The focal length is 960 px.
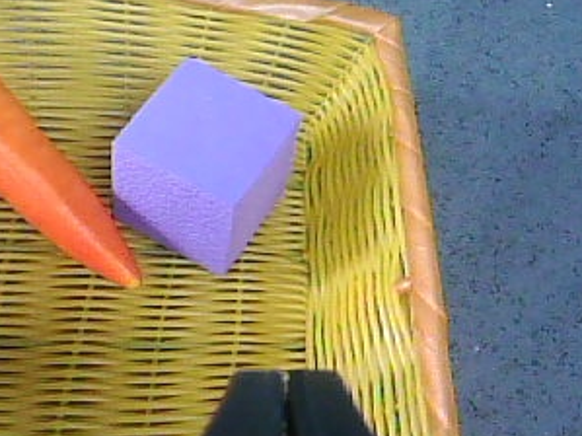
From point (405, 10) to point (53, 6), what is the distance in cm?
21.9

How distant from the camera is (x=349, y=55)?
0.471m

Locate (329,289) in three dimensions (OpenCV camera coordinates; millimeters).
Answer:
(18, 32, 431)

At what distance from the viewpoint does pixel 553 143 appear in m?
0.532

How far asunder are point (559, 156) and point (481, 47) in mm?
83

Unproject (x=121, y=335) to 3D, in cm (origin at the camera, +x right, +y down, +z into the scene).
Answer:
(-7.3, 5.1, 41.3)

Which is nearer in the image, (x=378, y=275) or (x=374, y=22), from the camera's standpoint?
(x=378, y=275)

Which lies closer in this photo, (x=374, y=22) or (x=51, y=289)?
(x=51, y=289)

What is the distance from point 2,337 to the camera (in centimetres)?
40.1

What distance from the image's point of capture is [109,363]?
0.405 meters

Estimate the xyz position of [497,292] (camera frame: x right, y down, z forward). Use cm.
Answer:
(10.1, 3.7, 47.1)

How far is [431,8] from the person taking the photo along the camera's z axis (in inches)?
22.57

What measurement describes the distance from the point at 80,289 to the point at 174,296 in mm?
41

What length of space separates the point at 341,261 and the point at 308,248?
2.8 cm

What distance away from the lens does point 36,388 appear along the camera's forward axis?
0.393 meters

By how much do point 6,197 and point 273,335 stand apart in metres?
0.131

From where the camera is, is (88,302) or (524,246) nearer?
(88,302)

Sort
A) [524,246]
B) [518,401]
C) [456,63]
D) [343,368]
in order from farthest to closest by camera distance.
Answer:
1. [456,63]
2. [524,246]
3. [518,401]
4. [343,368]

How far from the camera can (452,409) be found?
357mm

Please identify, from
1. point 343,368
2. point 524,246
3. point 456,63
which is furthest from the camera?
point 456,63

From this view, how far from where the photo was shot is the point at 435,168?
50.6cm

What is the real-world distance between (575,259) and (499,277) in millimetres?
45

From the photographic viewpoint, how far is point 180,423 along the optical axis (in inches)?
15.60
